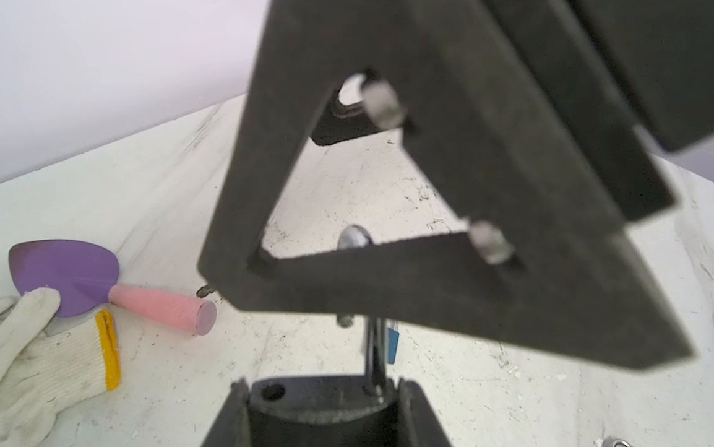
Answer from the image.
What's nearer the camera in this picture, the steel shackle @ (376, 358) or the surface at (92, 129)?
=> steel shackle @ (376, 358)
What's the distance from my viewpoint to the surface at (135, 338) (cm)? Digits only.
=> 35
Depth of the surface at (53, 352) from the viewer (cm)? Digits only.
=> 33
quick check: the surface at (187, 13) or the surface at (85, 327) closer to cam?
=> surface at (85, 327)
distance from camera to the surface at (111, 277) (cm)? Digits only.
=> 38
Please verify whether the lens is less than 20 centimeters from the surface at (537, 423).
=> No
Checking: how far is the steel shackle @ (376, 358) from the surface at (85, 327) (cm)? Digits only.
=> 34
